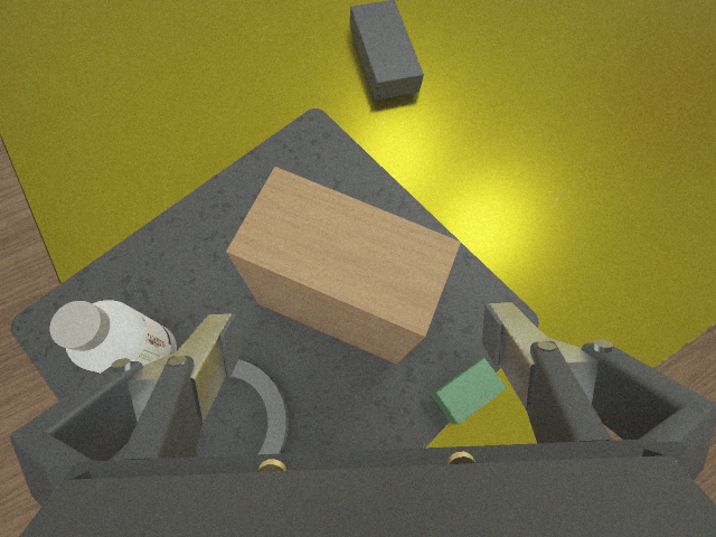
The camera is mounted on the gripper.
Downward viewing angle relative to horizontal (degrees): 71
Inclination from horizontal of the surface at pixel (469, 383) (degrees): 0
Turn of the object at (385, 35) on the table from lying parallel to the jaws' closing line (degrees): 77
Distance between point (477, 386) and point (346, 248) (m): 0.17
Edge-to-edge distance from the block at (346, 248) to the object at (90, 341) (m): 0.08
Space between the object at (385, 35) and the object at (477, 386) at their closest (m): 0.29
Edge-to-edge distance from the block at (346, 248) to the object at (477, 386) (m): 0.04
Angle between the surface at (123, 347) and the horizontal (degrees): 62
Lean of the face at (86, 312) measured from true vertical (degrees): 90
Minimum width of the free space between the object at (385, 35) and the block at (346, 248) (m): 0.19
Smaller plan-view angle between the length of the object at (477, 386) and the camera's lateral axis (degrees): 34
